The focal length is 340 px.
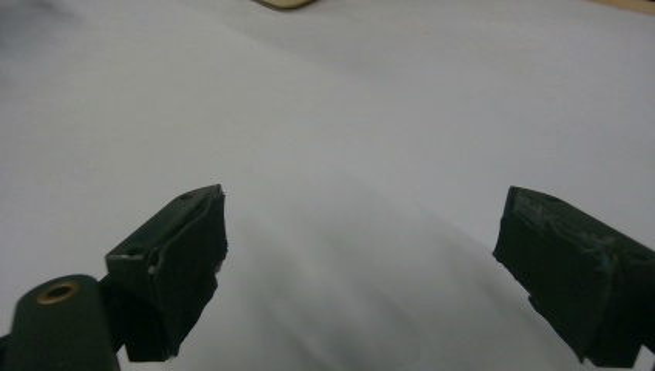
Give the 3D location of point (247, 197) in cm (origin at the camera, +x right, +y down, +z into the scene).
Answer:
(-3.9, 0.6, 16.6)

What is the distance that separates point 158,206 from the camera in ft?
0.535

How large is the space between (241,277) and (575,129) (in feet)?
0.663

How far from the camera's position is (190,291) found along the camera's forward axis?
7.3 cm

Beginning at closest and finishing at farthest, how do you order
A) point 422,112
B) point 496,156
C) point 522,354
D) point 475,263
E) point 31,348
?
point 31,348 < point 522,354 < point 475,263 < point 496,156 < point 422,112

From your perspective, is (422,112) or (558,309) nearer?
(558,309)

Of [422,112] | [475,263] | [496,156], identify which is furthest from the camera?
[422,112]

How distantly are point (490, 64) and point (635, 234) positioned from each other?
0.145 metres

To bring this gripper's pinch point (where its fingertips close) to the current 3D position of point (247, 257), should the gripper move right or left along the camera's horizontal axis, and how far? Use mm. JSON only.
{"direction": "left", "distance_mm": 43}

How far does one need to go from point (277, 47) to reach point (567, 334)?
0.829 ft

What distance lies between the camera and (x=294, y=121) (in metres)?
0.204

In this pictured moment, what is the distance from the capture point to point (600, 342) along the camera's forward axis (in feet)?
0.215

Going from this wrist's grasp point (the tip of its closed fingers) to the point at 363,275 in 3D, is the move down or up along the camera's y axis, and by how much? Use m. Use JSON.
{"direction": "down", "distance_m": 0.031}

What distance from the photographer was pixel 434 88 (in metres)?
0.223

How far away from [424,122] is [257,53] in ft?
0.459

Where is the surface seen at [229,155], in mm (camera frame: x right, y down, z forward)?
(-54, -16, 186)

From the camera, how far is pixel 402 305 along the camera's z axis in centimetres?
13.0

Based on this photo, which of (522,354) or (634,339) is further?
(522,354)

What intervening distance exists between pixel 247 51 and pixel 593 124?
237 millimetres

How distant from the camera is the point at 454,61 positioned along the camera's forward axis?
245mm

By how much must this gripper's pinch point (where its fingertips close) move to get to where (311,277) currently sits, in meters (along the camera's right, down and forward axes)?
(-0.015, 0.032, 0.026)

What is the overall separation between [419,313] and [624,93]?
0.211 m

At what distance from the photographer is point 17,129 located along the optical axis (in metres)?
0.202

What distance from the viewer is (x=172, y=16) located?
30.1 centimetres

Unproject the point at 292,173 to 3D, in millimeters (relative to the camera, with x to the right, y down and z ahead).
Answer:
(-18, -6, 176)

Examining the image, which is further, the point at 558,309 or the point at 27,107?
the point at 27,107

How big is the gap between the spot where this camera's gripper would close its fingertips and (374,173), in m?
0.066
